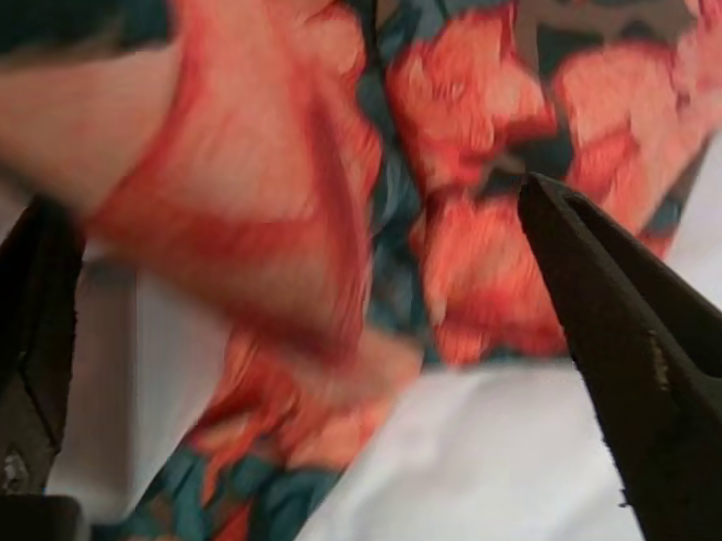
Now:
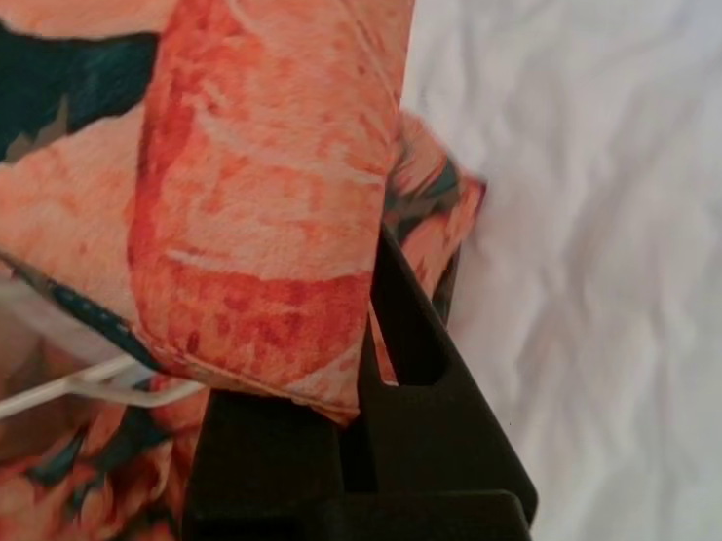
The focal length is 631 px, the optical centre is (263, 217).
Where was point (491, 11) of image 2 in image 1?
out of view
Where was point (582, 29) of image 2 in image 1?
out of view
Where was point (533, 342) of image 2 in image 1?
out of view
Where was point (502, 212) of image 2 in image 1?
out of view
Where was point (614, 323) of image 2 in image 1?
out of view
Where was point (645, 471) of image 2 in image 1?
out of view
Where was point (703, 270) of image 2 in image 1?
out of view
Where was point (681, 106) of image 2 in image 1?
out of view
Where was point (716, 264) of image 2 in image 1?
out of view
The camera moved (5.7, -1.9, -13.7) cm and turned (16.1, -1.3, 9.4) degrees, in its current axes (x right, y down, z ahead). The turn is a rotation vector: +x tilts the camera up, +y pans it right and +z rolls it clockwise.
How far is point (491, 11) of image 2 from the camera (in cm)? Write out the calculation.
In image 1: out of view, so can't triangulate
Estimated depth ≈ 38.0 cm
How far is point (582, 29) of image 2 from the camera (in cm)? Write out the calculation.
In image 1: out of view, so can't triangulate
Estimated depth ≈ 35.3 cm
